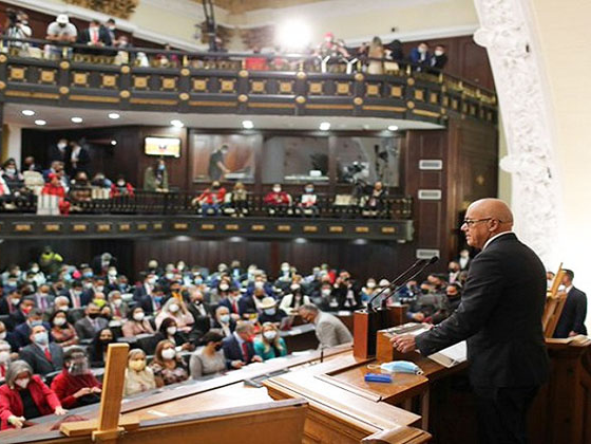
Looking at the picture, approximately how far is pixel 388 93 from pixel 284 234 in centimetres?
485

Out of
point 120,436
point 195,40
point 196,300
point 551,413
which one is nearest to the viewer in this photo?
point 120,436

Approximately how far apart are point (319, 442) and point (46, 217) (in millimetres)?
15818

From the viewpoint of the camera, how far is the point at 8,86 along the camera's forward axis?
17.0 meters

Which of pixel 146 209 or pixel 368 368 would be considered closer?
pixel 368 368

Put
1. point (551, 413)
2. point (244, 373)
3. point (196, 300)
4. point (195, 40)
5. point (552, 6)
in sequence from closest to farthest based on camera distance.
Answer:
point (551, 413)
point (244, 373)
point (552, 6)
point (196, 300)
point (195, 40)

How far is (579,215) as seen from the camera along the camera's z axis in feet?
27.1

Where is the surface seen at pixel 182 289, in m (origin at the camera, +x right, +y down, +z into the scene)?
(-2.36, 1.40, 14.53)

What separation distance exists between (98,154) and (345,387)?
2160 centimetres

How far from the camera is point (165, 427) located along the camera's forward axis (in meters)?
2.32

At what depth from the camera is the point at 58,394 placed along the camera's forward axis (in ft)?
24.7

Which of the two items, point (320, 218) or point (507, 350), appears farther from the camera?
point (320, 218)

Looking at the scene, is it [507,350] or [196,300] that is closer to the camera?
[507,350]

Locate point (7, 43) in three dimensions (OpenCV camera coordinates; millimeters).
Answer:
(-7246, -4480, 17501)

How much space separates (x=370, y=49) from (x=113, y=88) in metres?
7.22

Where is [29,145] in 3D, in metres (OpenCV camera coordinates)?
(-9.16, -2.63, 23.90)

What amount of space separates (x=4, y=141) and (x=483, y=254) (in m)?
22.3

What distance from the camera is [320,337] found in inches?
340

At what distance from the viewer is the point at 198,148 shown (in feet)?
74.6

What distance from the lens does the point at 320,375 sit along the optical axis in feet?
10.9

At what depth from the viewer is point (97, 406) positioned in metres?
6.71

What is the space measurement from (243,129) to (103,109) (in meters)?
5.52

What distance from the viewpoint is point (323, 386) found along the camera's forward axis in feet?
10.4
